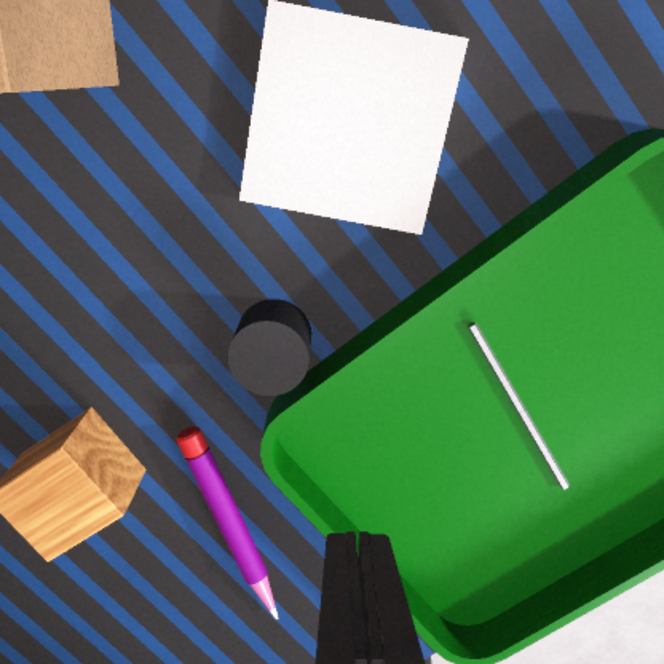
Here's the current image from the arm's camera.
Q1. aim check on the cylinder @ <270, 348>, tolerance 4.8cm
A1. yes

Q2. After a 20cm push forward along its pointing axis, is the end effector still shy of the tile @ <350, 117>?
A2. no

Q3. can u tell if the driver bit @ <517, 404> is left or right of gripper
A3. right

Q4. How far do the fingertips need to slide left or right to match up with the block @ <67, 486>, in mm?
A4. 96mm to the left

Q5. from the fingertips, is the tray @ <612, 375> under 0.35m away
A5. yes

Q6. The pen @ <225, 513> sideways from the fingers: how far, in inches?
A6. 1.7in to the left

